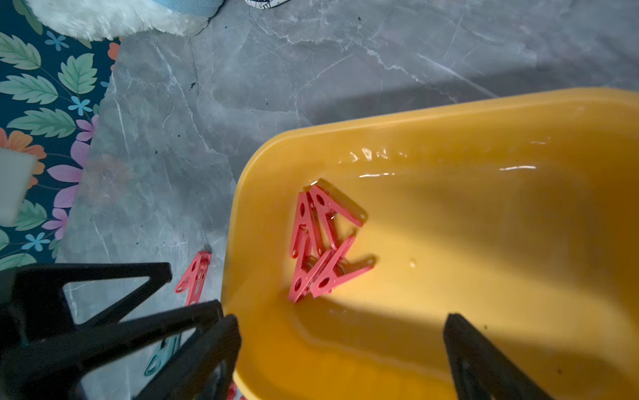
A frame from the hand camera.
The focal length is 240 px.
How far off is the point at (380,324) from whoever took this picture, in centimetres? 17.7 centimetres
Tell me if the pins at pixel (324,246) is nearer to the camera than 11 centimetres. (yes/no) No
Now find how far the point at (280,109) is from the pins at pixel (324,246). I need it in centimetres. 14.7 centimetres
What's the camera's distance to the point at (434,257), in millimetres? 167 millimetres
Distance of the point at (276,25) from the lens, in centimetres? 27.9 centimetres
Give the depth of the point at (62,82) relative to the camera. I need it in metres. 0.453 metres
